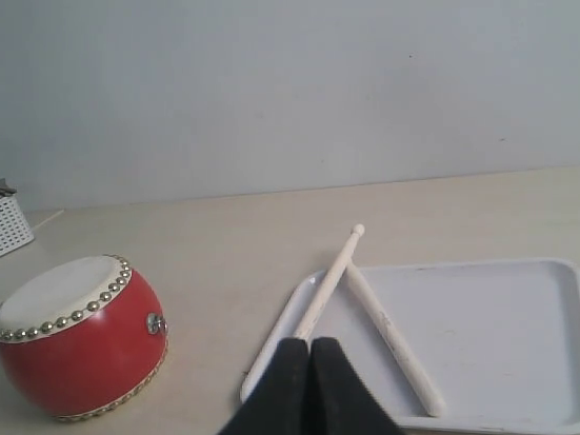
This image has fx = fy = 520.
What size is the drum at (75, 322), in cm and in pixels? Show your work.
True size ≈ 14.5 cm
Opposite edges: (49, 270), (116, 405)
Apparent size = √((116 − 49)² + (405 − 270)²) = 151 px
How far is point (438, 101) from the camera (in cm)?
66.0
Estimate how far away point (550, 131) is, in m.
0.63
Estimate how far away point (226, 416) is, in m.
0.42
